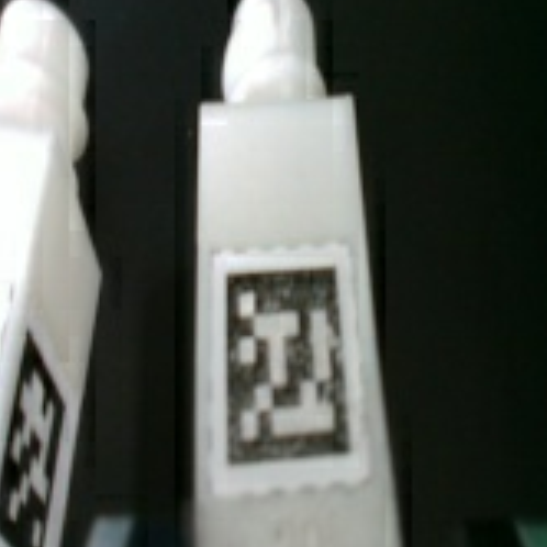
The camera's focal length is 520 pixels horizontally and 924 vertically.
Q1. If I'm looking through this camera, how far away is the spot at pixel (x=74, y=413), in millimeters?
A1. That's 105 mm.

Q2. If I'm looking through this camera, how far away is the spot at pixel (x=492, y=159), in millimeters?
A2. That's 133 mm.

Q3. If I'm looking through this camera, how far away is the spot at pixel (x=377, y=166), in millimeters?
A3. That's 132 mm.

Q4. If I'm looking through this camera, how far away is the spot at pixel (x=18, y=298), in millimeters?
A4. That's 87 mm.

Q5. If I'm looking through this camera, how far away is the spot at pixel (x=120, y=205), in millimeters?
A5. That's 127 mm.

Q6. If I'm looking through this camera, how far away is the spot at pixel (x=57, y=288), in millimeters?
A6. That's 98 mm.

